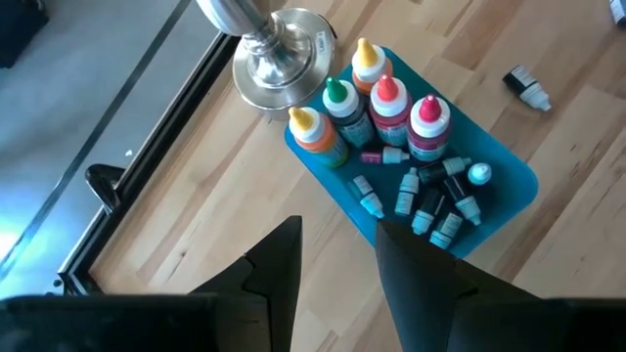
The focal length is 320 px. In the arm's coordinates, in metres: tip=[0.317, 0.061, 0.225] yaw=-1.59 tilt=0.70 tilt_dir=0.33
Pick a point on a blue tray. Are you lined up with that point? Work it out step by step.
Blue tray: pixel (509, 176)
Spot straight below the gripper: (388, 260)
Error right in the picture ~ 0.103 m
Error up in the picture ~ 0.060 m
Picture right, in the arm's axes = (cos(yaw), sin(yaw)) = (cos(-1.59), sin(-1.59)) = (-0.019, -1.000)
Picture up, in the arm's axes = (-sin(yaw), cos(yaw)) = (1.000, -0.019)
Move = error right * picture right + error up * picture up = 0.103 * (-0.019, -1.000) + 0.060 * (1.000, -0.019) = (0.058, -0.104) m
New position = tip + move = (0.317, 0.061) + (0.058, -0.104) = (0.375, -0.043) m
Distance to move = sqrt(0.058**2 + (-0.104)**2) = 0.119 m
Lined up (within 0.02 m)? 0.119 >= 0.02, so no
